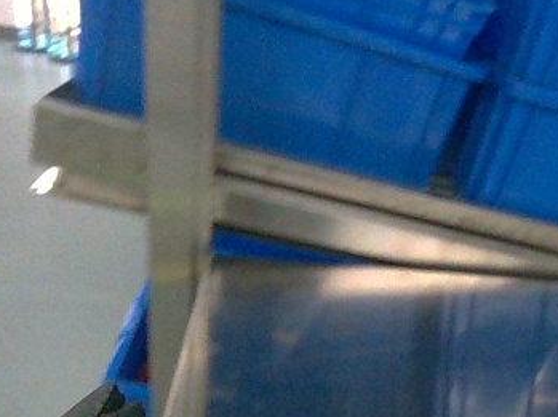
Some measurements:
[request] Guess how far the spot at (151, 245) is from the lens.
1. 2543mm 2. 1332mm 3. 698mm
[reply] 3
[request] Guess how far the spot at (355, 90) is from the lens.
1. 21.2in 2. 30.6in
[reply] 2
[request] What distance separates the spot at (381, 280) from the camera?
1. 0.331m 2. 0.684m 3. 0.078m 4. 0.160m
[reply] 2
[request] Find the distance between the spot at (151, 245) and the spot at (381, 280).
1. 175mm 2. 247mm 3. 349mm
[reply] 2
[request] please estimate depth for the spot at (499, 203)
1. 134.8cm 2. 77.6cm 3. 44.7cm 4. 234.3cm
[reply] 2
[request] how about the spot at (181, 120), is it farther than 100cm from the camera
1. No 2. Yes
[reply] 1
